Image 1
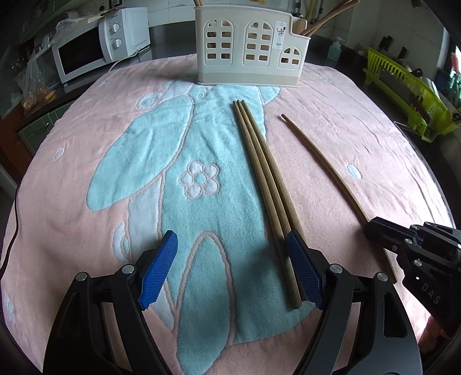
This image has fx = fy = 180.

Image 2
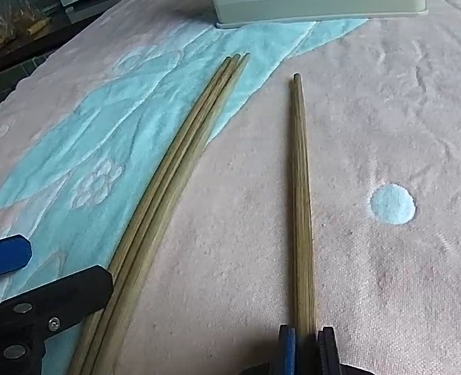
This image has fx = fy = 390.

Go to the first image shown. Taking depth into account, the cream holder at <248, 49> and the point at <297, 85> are 12.6 cm apart.
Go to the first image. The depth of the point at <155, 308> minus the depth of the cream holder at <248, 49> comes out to -12.7 cm.
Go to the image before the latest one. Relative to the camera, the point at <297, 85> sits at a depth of 29.0 cm.
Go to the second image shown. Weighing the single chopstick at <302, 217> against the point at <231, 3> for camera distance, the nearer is the single chopstick at <302, 217>.
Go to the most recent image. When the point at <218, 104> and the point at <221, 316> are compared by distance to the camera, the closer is the point at <221, 316>.
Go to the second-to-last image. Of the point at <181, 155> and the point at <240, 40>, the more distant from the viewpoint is the point at <240, 40>.
